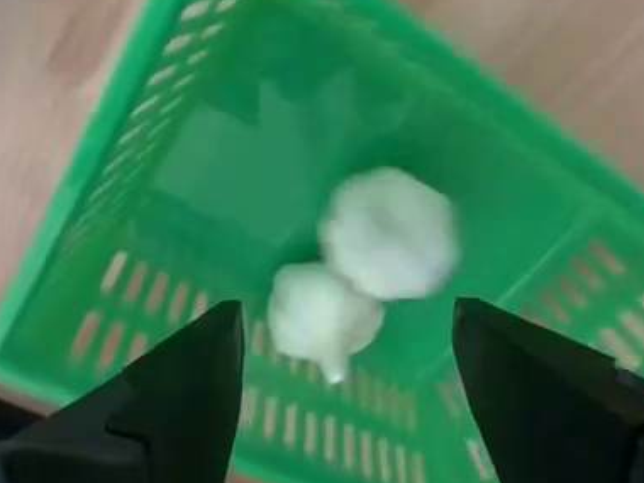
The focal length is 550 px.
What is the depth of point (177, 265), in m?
0.17
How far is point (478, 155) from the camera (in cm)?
16.0
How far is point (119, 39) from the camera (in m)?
0.14
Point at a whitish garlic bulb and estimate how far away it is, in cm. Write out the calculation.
Pixel: (326, 321)
Edges: (273, 290), (361, 348)
Size in the image = √((361 − 273)² + (348 − 290)²) = 105 px
Actual size ≈ 3.1 cm
Depth = focal length × actual size / size in the image = 550 × 3.1 / 105 = 16.2 cm
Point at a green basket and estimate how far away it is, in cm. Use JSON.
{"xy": [287, 88], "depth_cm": 14.8}
